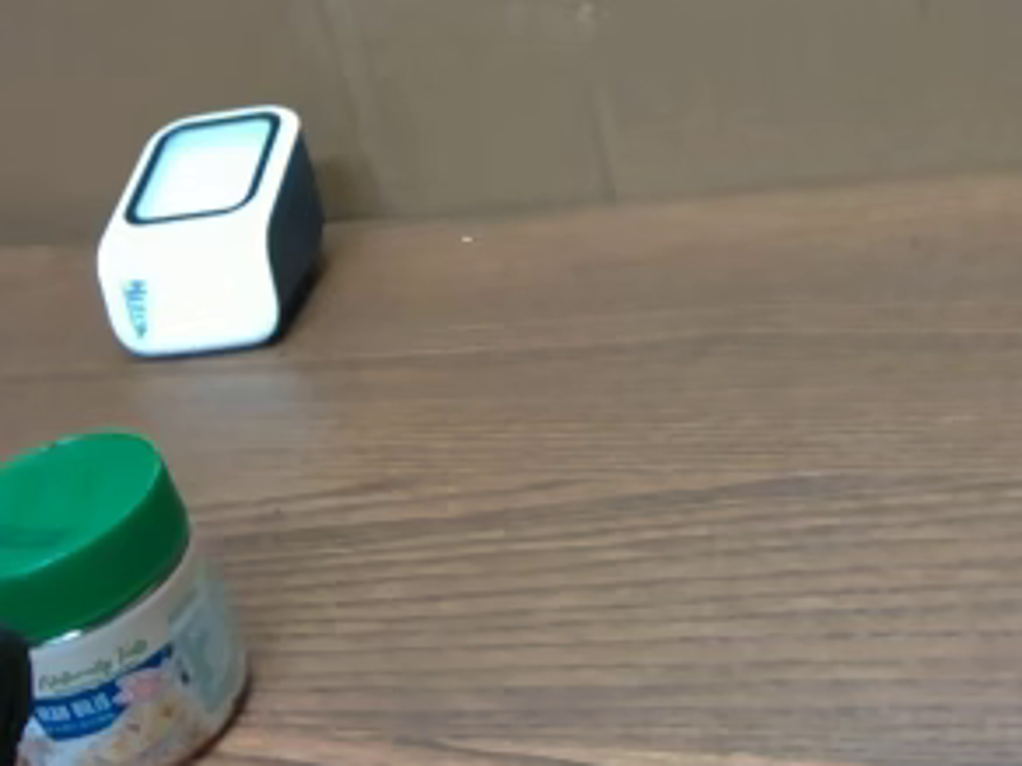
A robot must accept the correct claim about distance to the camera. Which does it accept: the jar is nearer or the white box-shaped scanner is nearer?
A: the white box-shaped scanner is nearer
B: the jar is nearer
B
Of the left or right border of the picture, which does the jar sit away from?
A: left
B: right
B
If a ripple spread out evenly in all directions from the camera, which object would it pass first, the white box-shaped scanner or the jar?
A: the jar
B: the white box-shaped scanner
A
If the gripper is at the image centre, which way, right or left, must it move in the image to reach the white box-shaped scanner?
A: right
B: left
B
